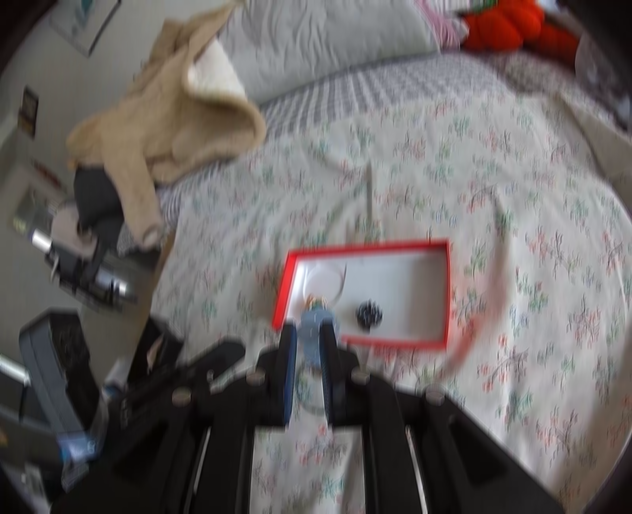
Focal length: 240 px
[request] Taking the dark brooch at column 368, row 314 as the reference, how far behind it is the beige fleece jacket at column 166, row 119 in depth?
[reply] 0.479 m
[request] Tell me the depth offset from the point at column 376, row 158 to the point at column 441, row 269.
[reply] -0.168 m
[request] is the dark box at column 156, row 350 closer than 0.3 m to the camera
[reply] no
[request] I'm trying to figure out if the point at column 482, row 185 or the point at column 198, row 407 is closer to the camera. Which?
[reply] the point at column 198, row 407
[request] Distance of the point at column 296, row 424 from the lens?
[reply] 0.240 m
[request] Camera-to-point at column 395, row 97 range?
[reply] 0.344 m
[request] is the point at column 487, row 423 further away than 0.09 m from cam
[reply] yes
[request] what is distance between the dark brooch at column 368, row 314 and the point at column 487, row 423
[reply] 0.168 m
